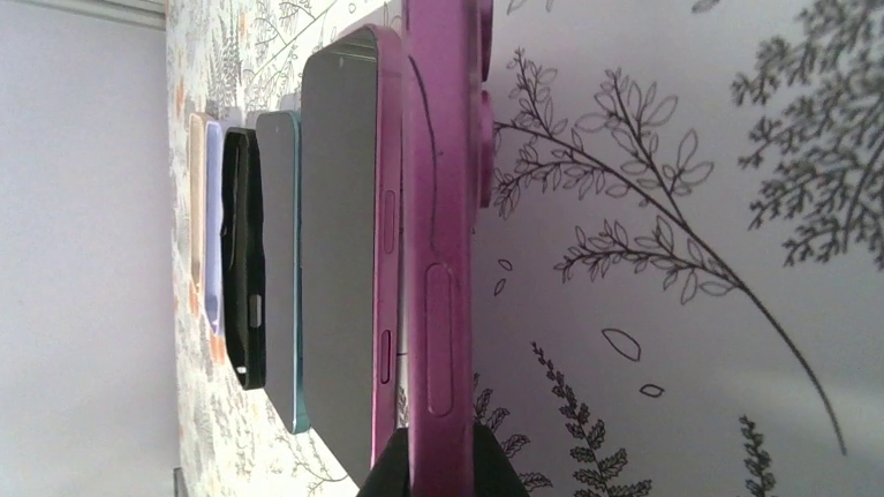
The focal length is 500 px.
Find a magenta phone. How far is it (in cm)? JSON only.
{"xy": [349, 77], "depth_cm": 15.0}
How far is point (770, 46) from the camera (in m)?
0.065
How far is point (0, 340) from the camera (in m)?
0.696
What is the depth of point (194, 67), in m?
0.480
